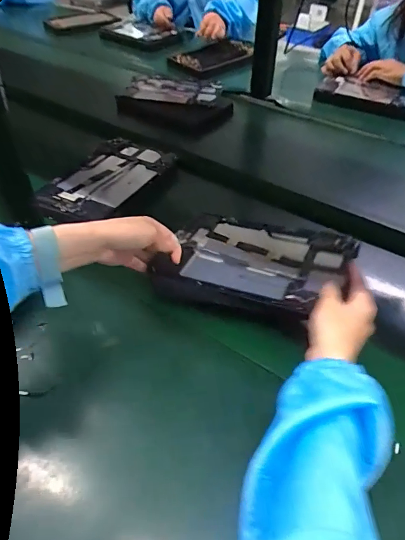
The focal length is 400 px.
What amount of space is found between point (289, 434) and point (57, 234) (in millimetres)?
280

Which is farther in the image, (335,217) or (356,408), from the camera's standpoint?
(335,217)

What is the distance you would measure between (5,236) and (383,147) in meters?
0.753

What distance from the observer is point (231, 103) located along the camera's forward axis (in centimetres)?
97.5

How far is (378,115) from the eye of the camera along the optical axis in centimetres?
93.7

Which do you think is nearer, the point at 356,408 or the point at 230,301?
the point at 356,408

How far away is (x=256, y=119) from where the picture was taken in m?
0.942

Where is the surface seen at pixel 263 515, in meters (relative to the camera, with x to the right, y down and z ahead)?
(0.049, 0.195, 0.320)

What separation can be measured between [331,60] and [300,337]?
0.895 metres

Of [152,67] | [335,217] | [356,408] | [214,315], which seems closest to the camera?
[356,408]

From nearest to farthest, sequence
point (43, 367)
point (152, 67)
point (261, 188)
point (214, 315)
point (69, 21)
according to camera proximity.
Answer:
1. point (43, 367)
2. point (214, 315)
3. point (261, 188)
4. point (152, 67)
5. point (69, 21)

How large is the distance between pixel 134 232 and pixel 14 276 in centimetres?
12.8

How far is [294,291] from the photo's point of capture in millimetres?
465

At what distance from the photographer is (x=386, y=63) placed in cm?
100.2

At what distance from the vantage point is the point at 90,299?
50.7cm

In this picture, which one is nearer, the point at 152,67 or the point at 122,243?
the point at 122,243

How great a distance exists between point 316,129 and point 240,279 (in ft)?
1.890

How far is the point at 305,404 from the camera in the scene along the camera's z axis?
1.062ft

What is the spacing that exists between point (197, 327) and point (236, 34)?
111.4 centimetres

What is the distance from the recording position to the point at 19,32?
59.82 inches

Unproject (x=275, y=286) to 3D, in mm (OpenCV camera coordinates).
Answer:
(86, 19, 479)

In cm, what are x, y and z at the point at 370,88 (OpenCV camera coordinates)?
(41.4, -44.7, 99.3)

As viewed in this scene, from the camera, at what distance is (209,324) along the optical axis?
51.7cm
